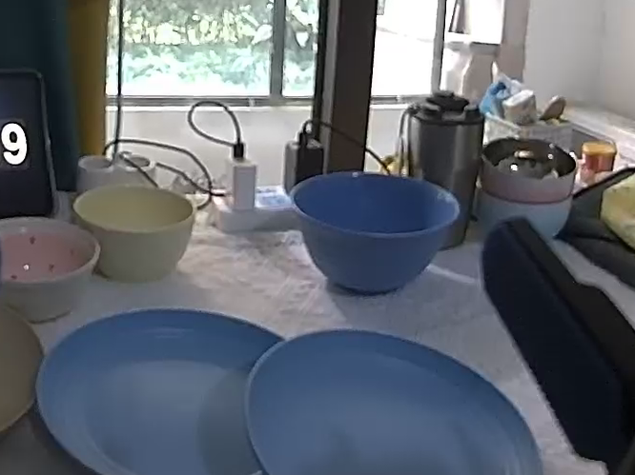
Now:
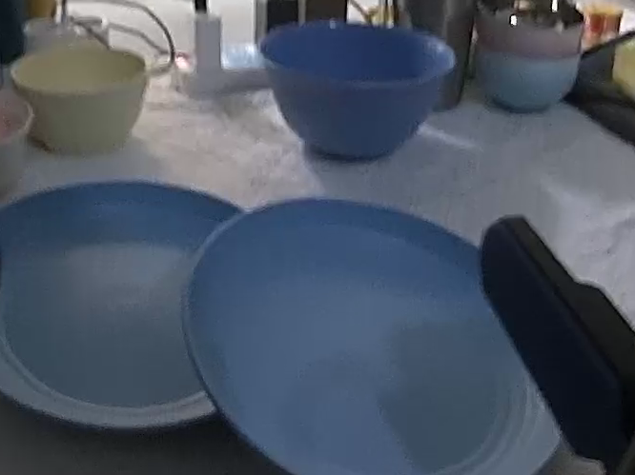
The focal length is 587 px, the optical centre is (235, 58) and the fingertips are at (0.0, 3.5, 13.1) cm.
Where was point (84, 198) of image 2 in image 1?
[143, 322]
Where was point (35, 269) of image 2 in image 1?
[108, 379]
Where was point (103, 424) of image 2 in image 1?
out of view
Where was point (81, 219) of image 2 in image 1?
[142, 339]
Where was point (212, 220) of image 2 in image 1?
[256, 344]
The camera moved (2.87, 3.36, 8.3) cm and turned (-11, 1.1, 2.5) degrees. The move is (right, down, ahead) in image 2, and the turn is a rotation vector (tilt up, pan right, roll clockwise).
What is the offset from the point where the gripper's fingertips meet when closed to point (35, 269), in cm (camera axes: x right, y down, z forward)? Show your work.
Match in image 1: (108, 379)
Lens distortion: large, but it mostly cancels out here
Without the rotation = (108, 379) rotated by (11, -1.1, -2.5) degrees = (118, 251)
Shift in x = 118 - 35 = 83 px
Pixels from centre = 118 - 235 = -117 px
Depth = (focal length * move right - pixels from centre * move ahead) / shift = (587 * 2.87 - (-117) * 8.3) / 83 = (1684.69 - (-971.1)) / 83 = 2655.79 / 83 = 32.0 cm
Right of the camera: about -11.9 cm
Down from the camera: about 12.7 cm
From the fingertips = (right, down, depth) - fingertips = (-11.9, 12.7, 32.0) - (0.0, 3.5, 13.1) = (-11.9, 9.2, 18.9) cm
Would the fingertips close on that exact spot? no
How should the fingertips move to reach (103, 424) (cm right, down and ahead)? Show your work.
Match in image 1: out of view, so can't triangulate
Depth: about 20.3 cm
Right of the camera: about -5.4 cm
Down from the camera: about 15.1 cm
From the fingertips = (right, down, depth) - fingertips = (-5.4, 15.1, 20.3) - (0.0, 3.5, 13.1) = (-5.4, 11.6, 7.2) cm
Would the fingertips close on that exact spot? no
